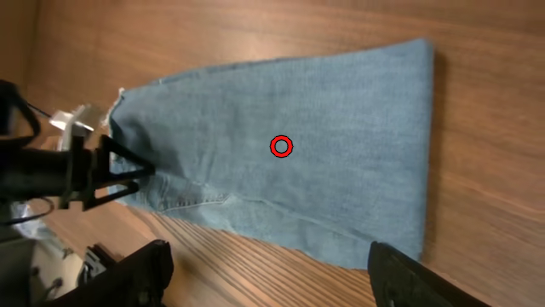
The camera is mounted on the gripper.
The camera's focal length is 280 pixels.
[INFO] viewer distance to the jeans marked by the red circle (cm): 34.2
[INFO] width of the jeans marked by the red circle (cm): 23.6
